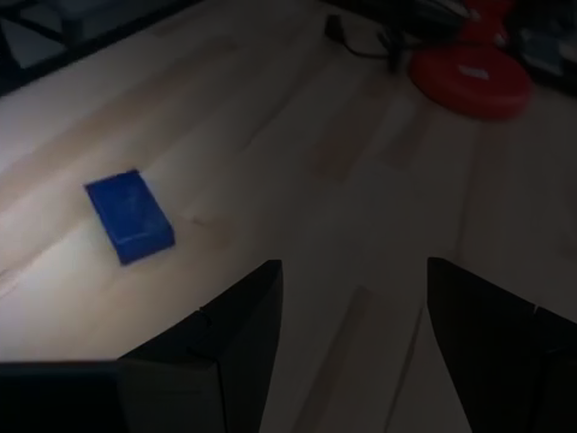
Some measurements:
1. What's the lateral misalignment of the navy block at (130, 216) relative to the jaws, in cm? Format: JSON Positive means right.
{"right_cm": -13.2}
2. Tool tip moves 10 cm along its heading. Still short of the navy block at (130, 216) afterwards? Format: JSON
{"value": true}
